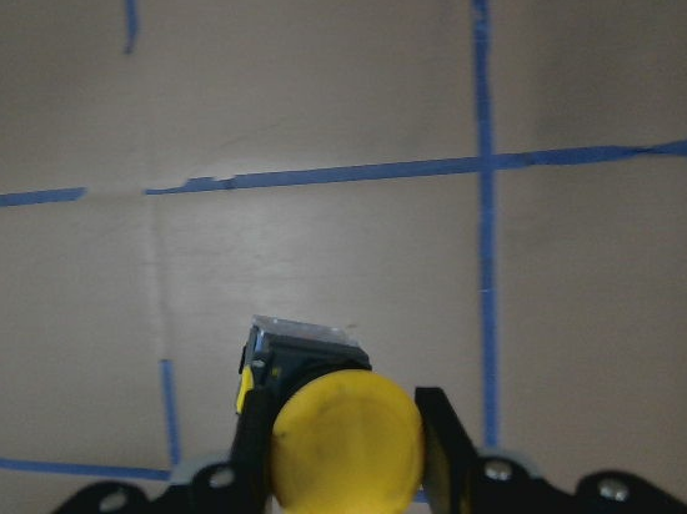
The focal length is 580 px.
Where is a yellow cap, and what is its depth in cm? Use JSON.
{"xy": [349, 444], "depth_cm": 13.5}
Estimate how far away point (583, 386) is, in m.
0.383
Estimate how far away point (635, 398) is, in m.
0.376
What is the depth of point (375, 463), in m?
0.135
